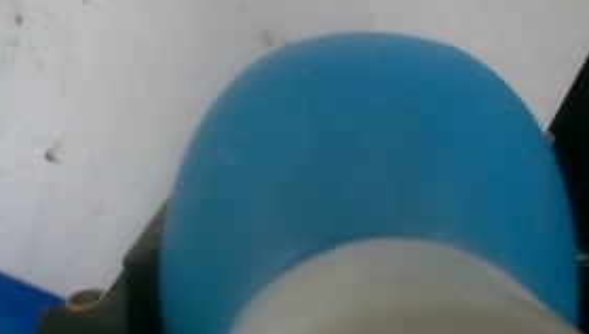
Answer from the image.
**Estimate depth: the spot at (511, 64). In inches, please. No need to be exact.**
Approx. 10 inches

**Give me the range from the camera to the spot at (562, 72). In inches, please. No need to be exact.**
Approx. 10 inches

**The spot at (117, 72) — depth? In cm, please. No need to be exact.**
Approx. 26 centimetres

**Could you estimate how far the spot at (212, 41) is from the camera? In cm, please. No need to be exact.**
Approx. 25 centimetres

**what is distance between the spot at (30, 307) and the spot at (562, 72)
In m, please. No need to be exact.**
Approx. 0.33 metres

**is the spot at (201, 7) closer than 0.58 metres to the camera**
Yep

